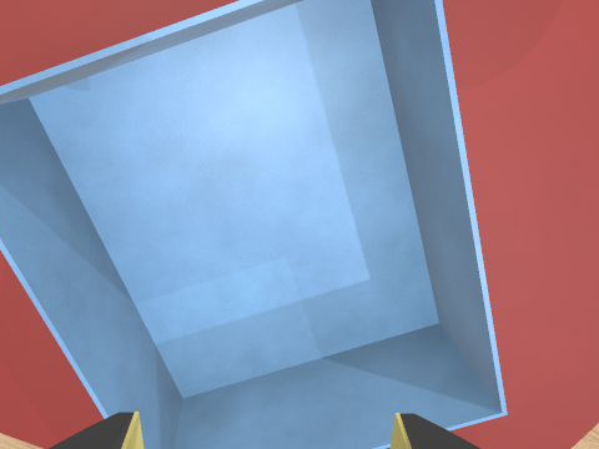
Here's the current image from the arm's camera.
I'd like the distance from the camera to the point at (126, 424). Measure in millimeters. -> 97 mm
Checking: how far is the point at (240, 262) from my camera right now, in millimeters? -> 244 mm
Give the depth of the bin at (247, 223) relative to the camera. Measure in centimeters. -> 23.7 cm
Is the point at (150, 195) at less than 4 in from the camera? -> nope
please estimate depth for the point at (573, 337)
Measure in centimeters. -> 29.2 cm
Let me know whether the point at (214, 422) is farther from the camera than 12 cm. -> yep
